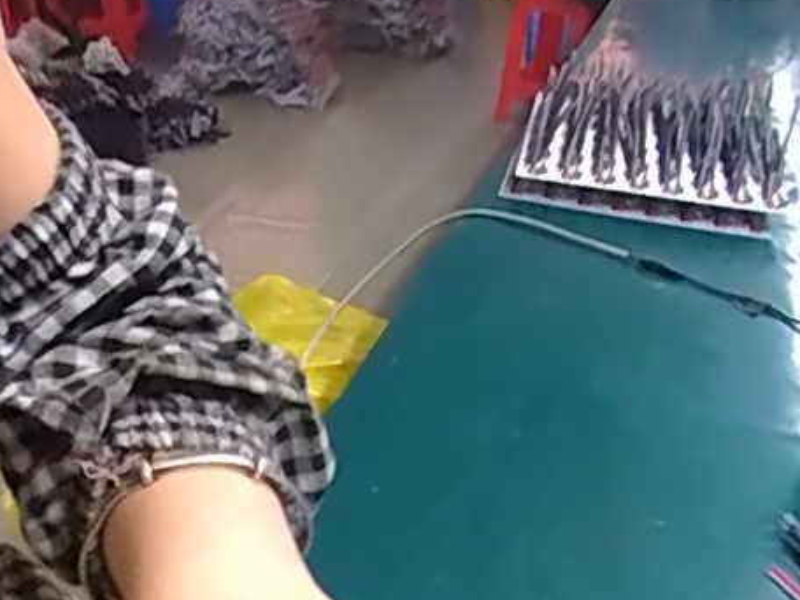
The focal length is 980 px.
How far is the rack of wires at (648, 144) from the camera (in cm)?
87.3
